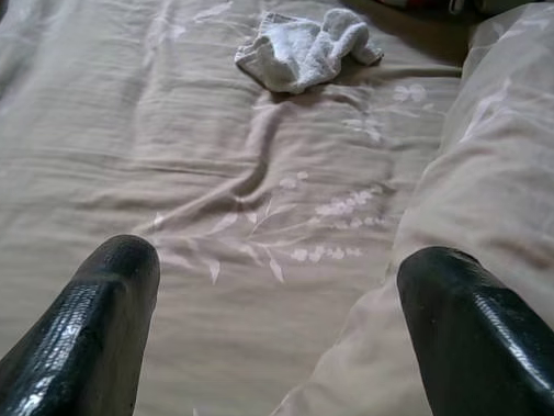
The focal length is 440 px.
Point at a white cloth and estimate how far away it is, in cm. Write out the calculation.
Location: (305, 51)
Edges: (241, 70), (364, 22)
Apparent span = √((364 - 241)² + (70 - 22)²) = 132 px
Real span ≈ 17.3 cm
Depth = focal length × real span / apparent span = 440 × 17.3 / 132 = 57.7 cm
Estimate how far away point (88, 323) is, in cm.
6.5
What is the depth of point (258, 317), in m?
0.36
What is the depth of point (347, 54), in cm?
58.5
